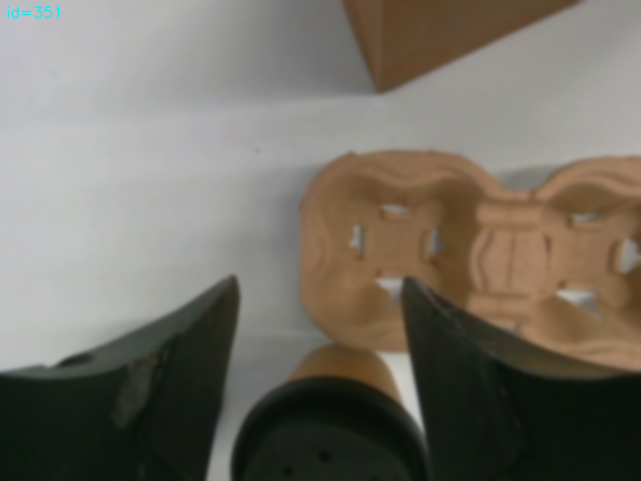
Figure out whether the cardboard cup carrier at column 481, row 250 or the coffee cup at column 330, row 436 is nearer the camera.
coffee cup
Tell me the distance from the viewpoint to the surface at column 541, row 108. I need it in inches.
8.7
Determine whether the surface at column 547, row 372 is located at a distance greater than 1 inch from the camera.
yes
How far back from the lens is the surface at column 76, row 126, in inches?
10.2
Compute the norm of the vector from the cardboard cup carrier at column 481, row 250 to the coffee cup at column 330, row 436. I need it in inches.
4.4
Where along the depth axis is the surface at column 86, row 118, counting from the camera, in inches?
10.1
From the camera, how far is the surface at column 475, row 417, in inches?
3.2
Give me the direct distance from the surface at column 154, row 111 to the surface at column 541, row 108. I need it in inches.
9.2
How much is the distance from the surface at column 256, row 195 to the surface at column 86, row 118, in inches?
4.9
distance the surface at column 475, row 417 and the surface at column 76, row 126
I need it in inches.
11.3
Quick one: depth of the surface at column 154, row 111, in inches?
9.9
